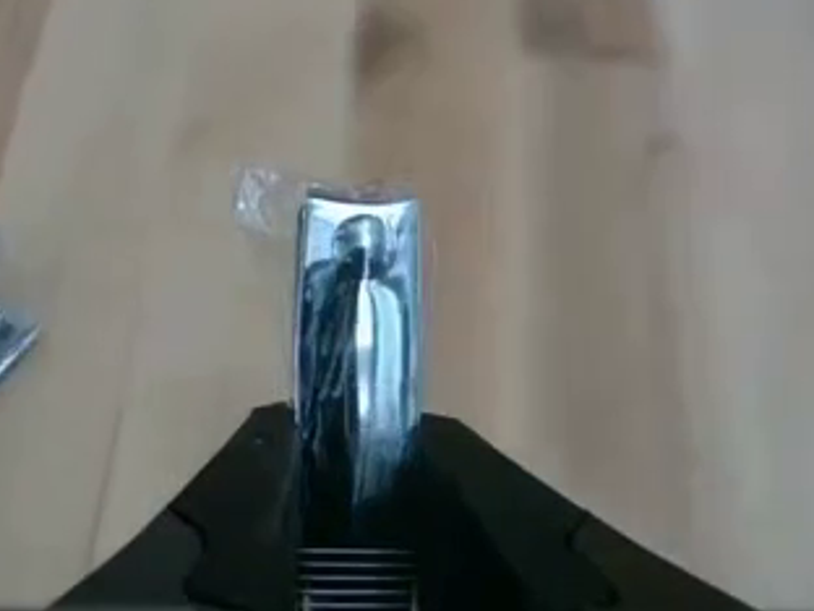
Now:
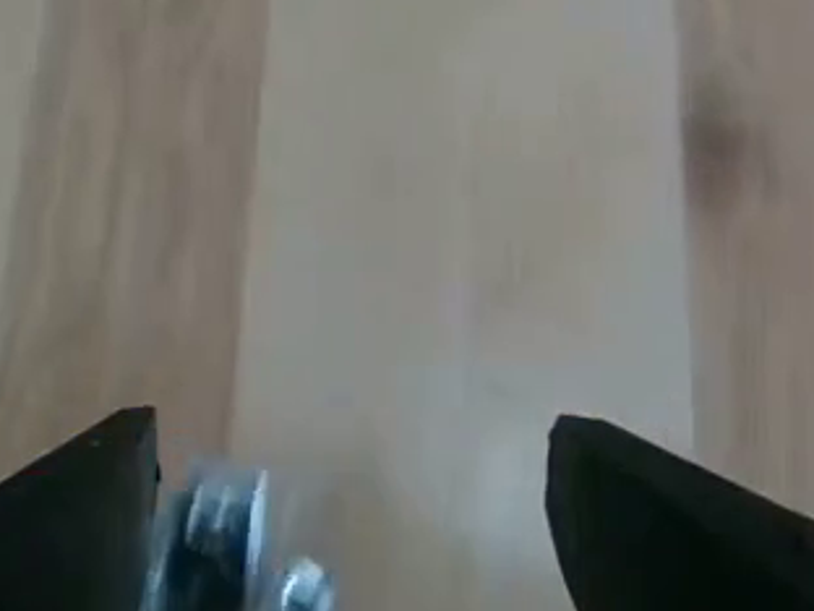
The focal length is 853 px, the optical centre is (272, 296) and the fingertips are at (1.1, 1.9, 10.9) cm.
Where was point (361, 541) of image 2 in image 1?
[72, 295]
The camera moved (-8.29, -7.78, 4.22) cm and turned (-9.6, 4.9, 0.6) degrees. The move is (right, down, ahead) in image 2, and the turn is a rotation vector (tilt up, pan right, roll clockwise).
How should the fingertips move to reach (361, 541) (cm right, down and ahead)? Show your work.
Match in image 1: (72, 295)
Lens distortion: small
Corrected for the turn = (72, 295) rotated by (9.6, -4.9, -0.6) degrees = (-11, 151)
Parallax in y = 151 - 541 = -390 px
Pixels from centre = 151 - 296 = -145 px
Depth = (focal length × move down - pixels from centre × move ahead) / parallax = (853 × (-7.78) - (-145) × 4.22) / (-390) = (-6636.34 - (-611.9)) / (-390) = -6024.44 / (-390) = 15.4 cm
Right of the camera = (x - centre x) × depth / focal length = (361 - 272) × 15.4 / 853 = 1.6 cm
Down from the camera = (y - centre y) × depth / focal length = (541 - 296) × 15.4 / 853 = 4.4 cm
Offset = (right, down, depth) - fingertips = (1.6, 4.4, 15.4) - (1.1, 1.9, 10.9) = (0.5, 2.5, 4.5) cm
Between the fingers? no
